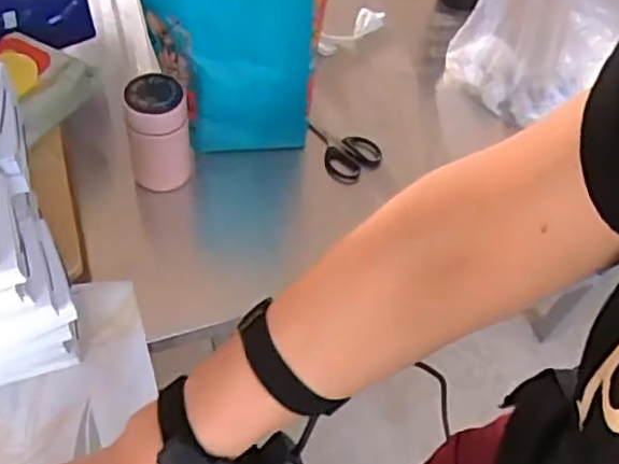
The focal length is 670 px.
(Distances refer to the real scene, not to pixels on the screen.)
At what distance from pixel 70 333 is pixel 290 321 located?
253mm

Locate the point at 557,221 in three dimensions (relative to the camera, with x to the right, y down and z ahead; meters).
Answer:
(0.112, -0.005, 0.309)

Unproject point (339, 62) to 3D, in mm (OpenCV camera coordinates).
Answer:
(42, -237, 930)

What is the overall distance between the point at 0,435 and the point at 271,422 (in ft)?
0.85

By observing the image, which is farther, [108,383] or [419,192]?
[108,383]

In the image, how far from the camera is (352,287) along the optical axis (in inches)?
14.53

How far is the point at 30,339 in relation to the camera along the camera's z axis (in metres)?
0.53

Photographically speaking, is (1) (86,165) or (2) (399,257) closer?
(2) (399,257)

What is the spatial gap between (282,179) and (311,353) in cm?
48.4

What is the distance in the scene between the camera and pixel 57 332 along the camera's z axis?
538mm

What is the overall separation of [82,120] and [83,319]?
1.063 feet

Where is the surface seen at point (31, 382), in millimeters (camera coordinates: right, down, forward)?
(-231, 125, 564)

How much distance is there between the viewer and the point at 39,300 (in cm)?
49.1

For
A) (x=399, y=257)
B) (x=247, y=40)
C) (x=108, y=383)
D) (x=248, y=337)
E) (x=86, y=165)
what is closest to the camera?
(x=399, y=257)

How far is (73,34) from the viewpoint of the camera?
0.80 metres

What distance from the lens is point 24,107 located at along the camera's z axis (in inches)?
26.96

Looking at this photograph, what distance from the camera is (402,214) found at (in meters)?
0.37

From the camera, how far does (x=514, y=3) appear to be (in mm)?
848

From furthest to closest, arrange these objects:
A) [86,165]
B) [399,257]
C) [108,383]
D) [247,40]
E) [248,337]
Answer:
[86,165] → [247,40] → [108,383] → [248,337] → [399,257]

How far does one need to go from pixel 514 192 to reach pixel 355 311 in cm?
10.6

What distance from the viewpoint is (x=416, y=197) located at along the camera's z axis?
14.55 inches
